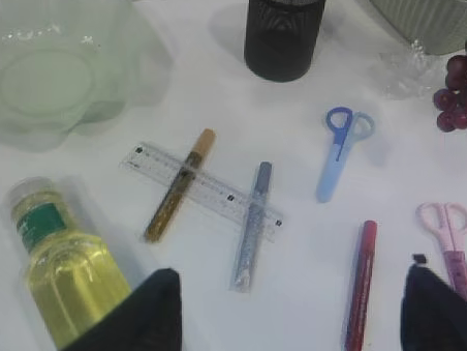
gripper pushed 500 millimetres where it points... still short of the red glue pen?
no

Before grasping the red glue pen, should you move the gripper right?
yes

